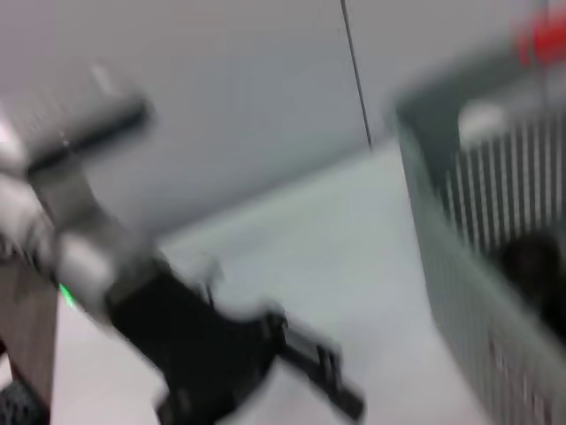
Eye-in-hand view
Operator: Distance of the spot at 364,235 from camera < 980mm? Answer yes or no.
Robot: yes
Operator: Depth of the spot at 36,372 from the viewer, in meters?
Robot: Roughly 1.499m.
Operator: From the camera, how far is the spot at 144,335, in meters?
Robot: 0.328m.
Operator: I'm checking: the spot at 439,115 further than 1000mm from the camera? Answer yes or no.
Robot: no
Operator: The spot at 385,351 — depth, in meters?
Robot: Its depth is about 0.447m.
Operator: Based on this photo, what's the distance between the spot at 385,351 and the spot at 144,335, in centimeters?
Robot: 21.0cm or so.
